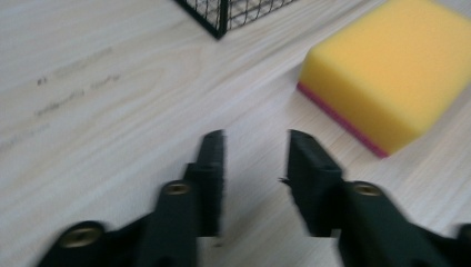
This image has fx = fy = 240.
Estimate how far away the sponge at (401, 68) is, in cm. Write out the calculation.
Actual size ~ 7.2 cm
Opposite edges: (349, 24), (446, 107)
Size in the image = sqrt((446 - 349)**2 + (107 - 24)**2) = 128 px
Distance = focal length * actual size / size in the image = 240 * 7.2 / 128 = 13.5 cm
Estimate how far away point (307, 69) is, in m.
0.146
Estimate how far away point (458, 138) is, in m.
0.148
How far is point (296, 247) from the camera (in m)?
0.115
